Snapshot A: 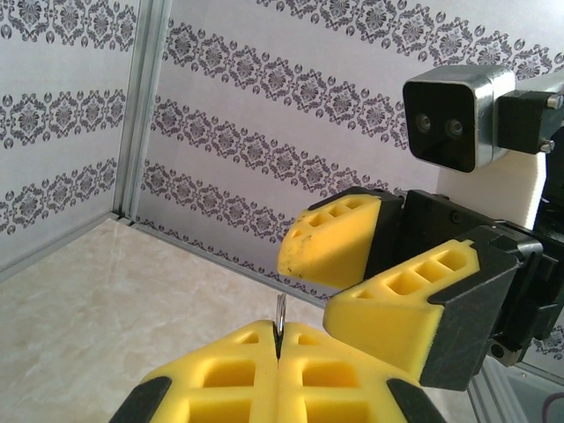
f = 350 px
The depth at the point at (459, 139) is 15.1 centimeters.
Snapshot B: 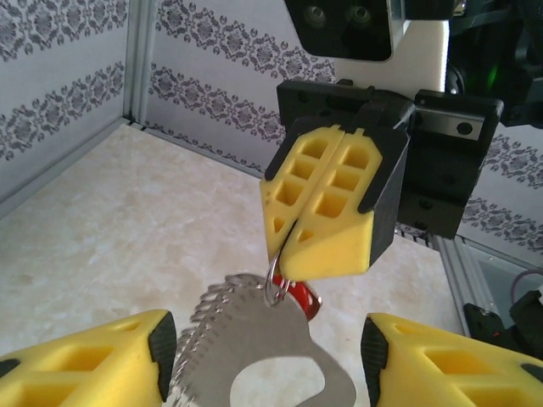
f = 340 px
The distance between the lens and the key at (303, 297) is 15.3 centimeters.
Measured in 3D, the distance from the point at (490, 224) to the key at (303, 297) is 75.6 centimeters.
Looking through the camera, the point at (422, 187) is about 16.5 centimeters away.
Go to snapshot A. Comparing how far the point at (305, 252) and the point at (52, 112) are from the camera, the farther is the point at (52, 112).
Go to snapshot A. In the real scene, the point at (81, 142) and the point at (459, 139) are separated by 59.0 centimeters, point to point.
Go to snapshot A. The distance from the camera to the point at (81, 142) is 57.2 centimeters.
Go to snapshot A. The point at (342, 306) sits 12.5 centimeters from the camera.
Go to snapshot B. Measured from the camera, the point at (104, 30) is 55.5 centimeters away.
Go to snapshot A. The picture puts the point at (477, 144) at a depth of 14.4 centimeters.
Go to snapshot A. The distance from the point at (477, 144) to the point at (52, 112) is 54.6 centimeters.
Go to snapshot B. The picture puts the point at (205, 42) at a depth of 63.2 centimeters.
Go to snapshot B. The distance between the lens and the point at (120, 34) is 60.0 centimeters.
